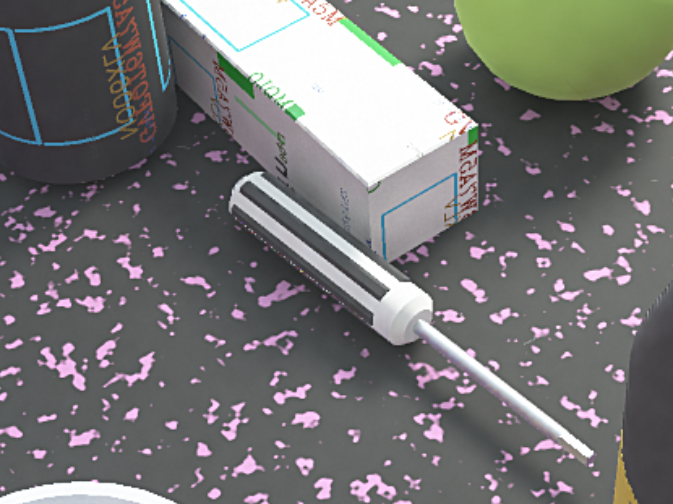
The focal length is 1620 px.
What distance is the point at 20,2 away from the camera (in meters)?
0.47

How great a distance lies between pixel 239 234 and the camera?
0.51 meters

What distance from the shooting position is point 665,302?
28.5cm

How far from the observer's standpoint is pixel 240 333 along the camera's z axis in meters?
0.48

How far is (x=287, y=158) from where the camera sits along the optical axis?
50.9cm

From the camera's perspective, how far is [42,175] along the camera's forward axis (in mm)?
522

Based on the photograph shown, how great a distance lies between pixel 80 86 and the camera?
0.49 meters
